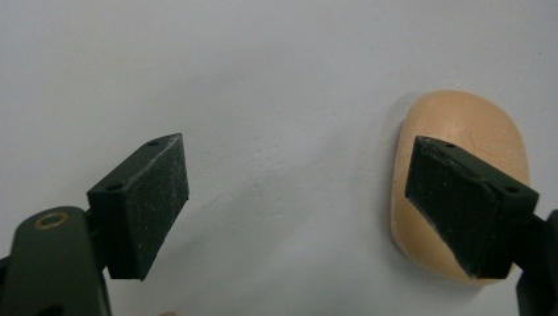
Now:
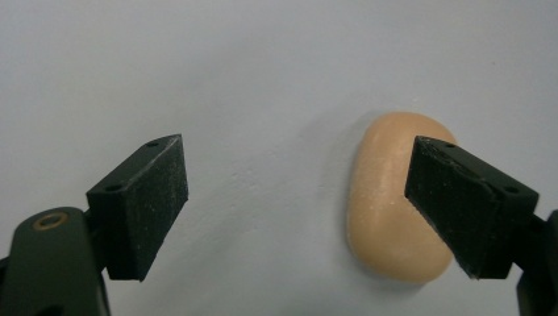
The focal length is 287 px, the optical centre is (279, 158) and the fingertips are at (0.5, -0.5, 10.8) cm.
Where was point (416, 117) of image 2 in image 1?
[465, 98]
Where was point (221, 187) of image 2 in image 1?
[242, 164]
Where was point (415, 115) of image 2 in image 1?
[462, 96]
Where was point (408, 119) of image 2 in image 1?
[456, 98]
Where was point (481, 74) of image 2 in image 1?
[525, 63]
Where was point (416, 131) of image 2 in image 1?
[466, 111]
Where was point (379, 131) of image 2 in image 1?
[424, 111]
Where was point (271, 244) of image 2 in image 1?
[300, 232]
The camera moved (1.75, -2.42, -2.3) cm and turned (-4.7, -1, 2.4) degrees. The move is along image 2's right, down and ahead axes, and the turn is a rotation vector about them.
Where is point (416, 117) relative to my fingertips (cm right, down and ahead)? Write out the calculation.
Match in image 1: (465, 98)
Lens distortion: small
Corrected for the turn = (465, 98) rotated by (4.7, 1, -2.4) degrees = (473, 64)
Shift in x = 473 - 416 = 57 px
Pixels from centre = 473 - 279 = 194 px
Depth = (focal length * move right - pixels from centre * move ahead) / shift = (287 * 1.75 - 194 * (-2.3)) / 57 = (502.25 - (-446.2)) / 57 = 948.45 / 57 = 16.6 cm
Right of the camera = (x - centre x) * depth / focal length = (416 - 279) * 16.6 / 287 = 7.9 cm
Down from the camera = (y - centre y) * depth / focal length = (117 - 158) * 16.6 / 287 = -2.4 cm
Offset = (right, down, depth) - fingertips = (7.9, -2.4, 16.6) - (0.5, -0.5, 10.8) = (7.4, -1.9, 5.8) cm
Would the fingertips close on that exact spot? no
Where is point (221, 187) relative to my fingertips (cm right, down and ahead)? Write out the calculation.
Match in image 1: (242, 164)
Lens distortion: small
Corrected for the turn = (242, 164) rotated by (4.7, 1, -2.4) degrees = (247, 142)
Shift in y = 142 - 187 = -45 px
Pixels from centre = 142 - 158 = -16 px
Depth = (focal length * move down - pixels from centre * move ahead) / shift = (287 * (-2.42) - (-16) * (-2.3)) / (-45) = (-694.54 - 36.8) / (-45) = -731.34 / (-45) = 16.3 cm
Right of the camera = (x - centre x) * depth / focal length = (221 - 279) * 16.3 / 287 = -3.3 cm
Down from the camera = (y - centre y) * depth / focal length = (187 - 158) * 16.3 / 287 = 1.6 cm
Offset = (right, down, depth) - fingertips = (-3.3, 1.6, 16.3) - (0.5, -0.5, 10.8) = (-3.8, 2.1, 5.5) cm
Would the fingertips close on that exact spot? no
